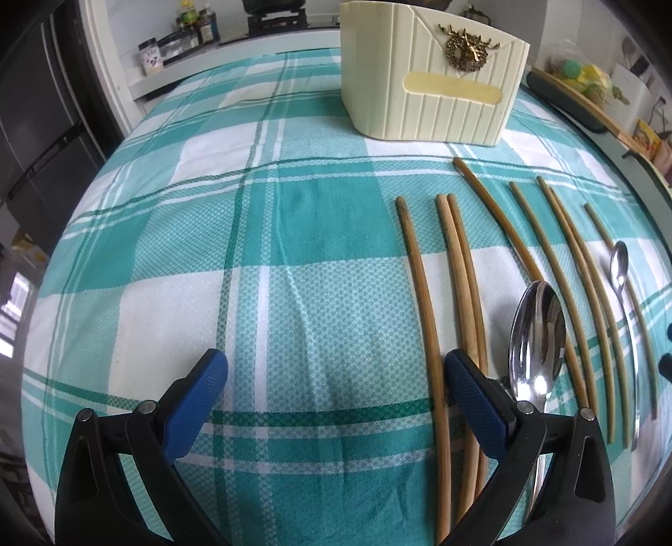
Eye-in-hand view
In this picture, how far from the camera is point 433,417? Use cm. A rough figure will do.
Somewhere near 9 centimetres.
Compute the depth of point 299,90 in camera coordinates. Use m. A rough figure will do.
About 0.27 metres.
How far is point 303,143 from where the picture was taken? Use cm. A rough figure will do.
Approximately 20 centimetres.
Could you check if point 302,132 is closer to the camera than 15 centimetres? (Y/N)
N
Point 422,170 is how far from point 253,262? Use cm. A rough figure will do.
Just about 14 centimetres.
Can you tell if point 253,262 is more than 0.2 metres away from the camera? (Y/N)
N
